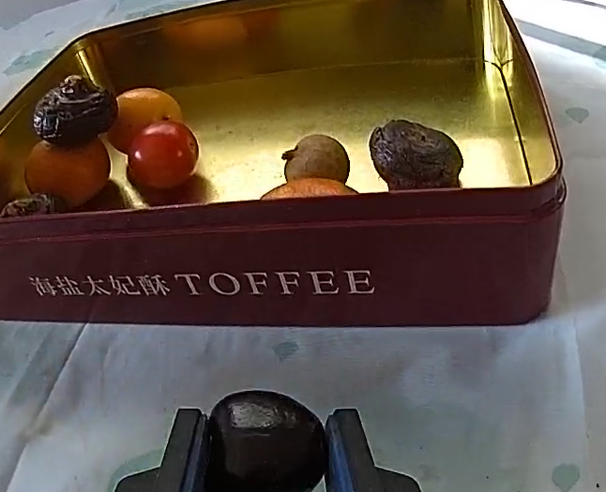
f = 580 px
Which sits in front relative to the camera, the surface at (291,165) or the surface at (250,359)?
the surface at (250,359)

Which sits in front relative to the camera, the surface at (20,37) or the surface at (277,278)?
the surface at (277,278)

Which sits in front relative to the camera, the surface at (311,392) or the surface at (91,157)?
the surface at (311,392)

Does the surface at (114,291) lie beyond 0.1 m of the camera? Write 1 for yes and 0 for no.
1

